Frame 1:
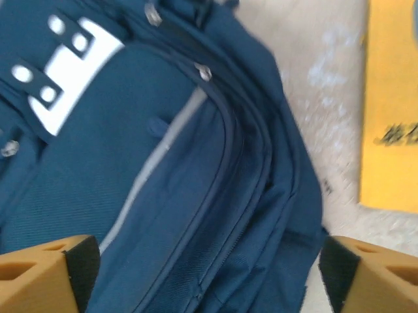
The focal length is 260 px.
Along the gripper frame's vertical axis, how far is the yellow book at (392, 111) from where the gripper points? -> Up by 0.6 inches
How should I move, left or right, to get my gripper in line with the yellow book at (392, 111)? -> Right
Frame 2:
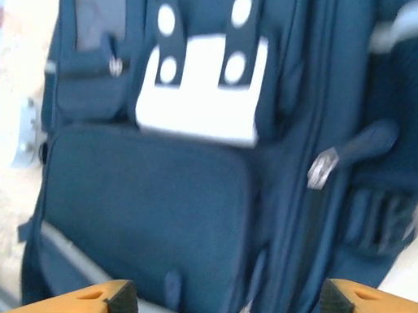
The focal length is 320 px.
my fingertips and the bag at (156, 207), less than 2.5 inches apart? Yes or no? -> No
